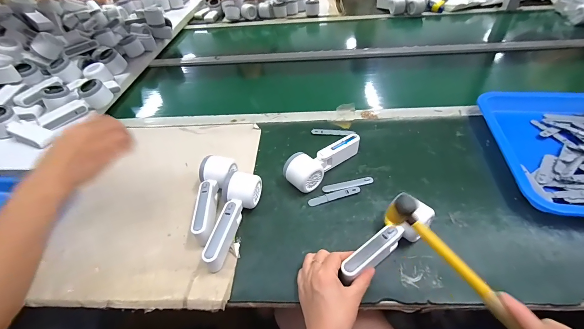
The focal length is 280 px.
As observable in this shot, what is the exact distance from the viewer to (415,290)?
387mm

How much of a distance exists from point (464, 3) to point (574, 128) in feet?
2.635

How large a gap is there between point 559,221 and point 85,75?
106.7cm

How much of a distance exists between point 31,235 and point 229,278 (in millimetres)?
258

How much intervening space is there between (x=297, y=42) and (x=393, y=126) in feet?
2.585

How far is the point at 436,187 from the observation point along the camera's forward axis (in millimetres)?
511

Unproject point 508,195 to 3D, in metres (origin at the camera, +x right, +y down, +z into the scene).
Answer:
(0.368, 0.052, 0.480)

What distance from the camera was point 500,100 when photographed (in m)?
0.620

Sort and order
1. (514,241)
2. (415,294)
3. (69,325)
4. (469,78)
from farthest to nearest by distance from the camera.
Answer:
1. (469,78)
2. (69,325)
3. (514,241)
4. (415,294)

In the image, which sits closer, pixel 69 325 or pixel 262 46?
pixel 69 325

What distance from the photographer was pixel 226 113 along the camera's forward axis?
72.7 centimetres

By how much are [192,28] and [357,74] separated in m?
0.849

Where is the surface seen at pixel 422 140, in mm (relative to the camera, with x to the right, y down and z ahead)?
(276, -50, 599)

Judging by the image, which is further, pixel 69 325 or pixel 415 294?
pixel 69 325

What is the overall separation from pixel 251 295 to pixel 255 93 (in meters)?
0.528

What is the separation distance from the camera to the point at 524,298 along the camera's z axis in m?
0.372

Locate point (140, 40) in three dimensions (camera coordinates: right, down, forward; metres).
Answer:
(-0.497, -0.407, 0.941)

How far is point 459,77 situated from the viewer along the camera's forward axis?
1191mm

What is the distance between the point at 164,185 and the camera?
571 mm

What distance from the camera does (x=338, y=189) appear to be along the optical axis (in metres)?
0.518

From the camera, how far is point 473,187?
0.502 meters

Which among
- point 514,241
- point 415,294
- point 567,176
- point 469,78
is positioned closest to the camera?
point 415,294

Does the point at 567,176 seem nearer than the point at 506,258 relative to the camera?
No
